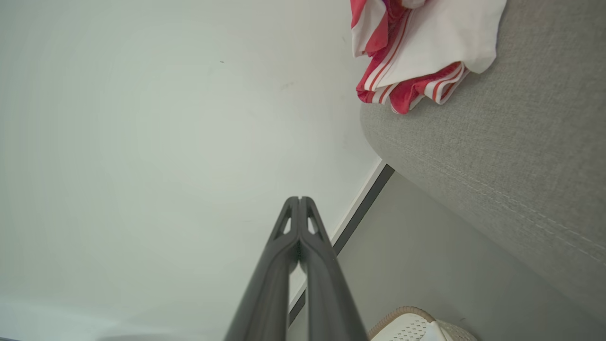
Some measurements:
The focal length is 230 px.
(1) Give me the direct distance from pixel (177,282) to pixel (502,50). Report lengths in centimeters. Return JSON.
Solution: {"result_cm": 97.8}
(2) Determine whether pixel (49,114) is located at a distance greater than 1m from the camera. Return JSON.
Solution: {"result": false}
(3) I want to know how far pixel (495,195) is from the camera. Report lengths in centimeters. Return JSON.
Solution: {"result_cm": 17.4}
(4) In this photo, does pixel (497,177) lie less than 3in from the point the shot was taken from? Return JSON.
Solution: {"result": false}
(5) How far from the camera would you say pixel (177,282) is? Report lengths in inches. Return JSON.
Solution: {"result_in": 31.8}
